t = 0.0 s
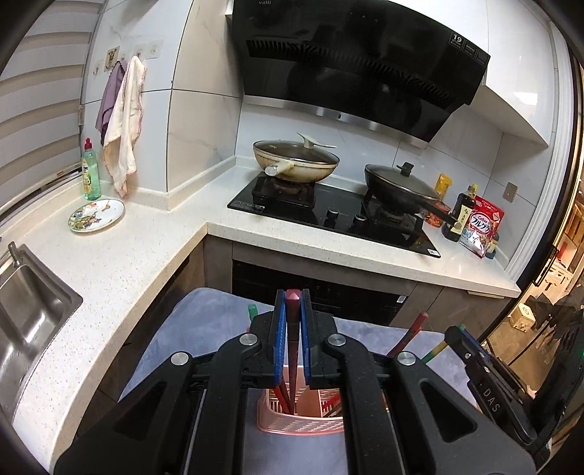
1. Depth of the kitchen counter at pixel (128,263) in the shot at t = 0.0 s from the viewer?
0.392 metres or so.
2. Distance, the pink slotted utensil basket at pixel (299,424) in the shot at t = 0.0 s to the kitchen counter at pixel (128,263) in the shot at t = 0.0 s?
Straight line: 0.446 metres.
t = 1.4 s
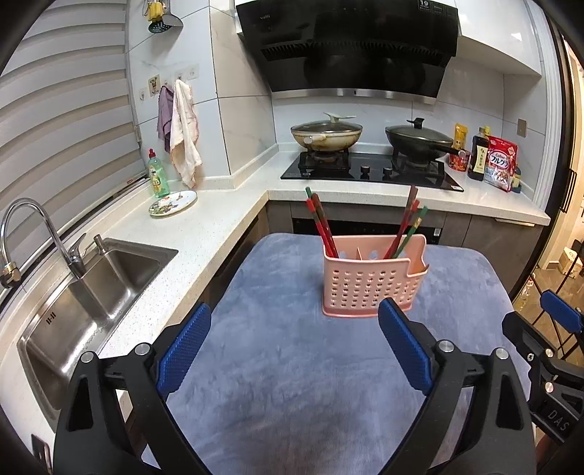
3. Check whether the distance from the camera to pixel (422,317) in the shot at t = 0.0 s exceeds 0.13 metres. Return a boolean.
True
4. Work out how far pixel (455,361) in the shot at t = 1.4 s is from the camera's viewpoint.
Looks like 0.055 metres.
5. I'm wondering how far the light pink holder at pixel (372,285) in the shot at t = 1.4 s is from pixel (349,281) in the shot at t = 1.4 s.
Just about 0.041 metres.
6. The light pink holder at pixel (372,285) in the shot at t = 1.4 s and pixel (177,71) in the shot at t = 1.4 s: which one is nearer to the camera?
The light pink holder at pixel (372,285) in the shot at t = 1.4 s sits closer.
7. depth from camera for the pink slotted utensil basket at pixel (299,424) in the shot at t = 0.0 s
I'd say 0.198 metres.
